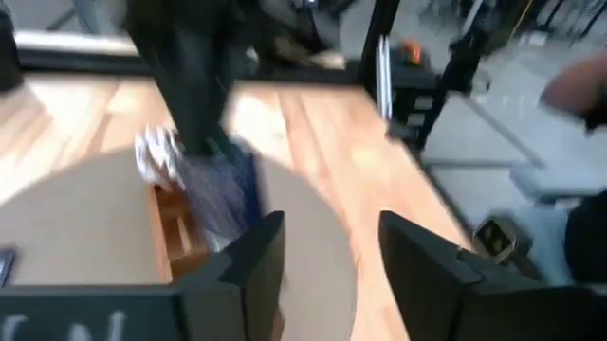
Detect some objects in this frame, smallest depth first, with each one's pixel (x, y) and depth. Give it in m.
1. round gray mat: [318, 297], 0.297 m
2. white crumpled wrapper: [158, 152], 0.301 m
3. brown wooden box: [180, 248], 0.304 m

